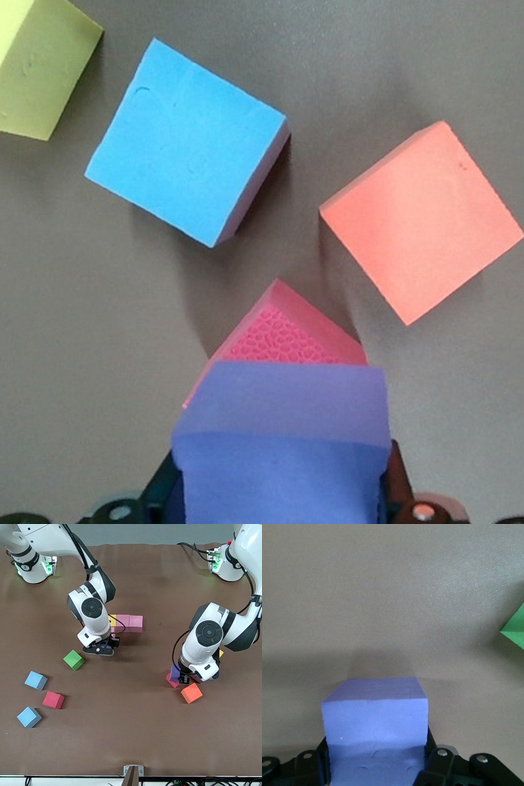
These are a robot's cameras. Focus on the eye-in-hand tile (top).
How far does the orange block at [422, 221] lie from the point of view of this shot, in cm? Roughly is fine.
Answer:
21 cm
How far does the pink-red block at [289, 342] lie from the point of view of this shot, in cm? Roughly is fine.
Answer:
22 cm
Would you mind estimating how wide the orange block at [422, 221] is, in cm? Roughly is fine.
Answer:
6 cm
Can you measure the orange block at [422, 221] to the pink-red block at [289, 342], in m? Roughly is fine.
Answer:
0.07 m
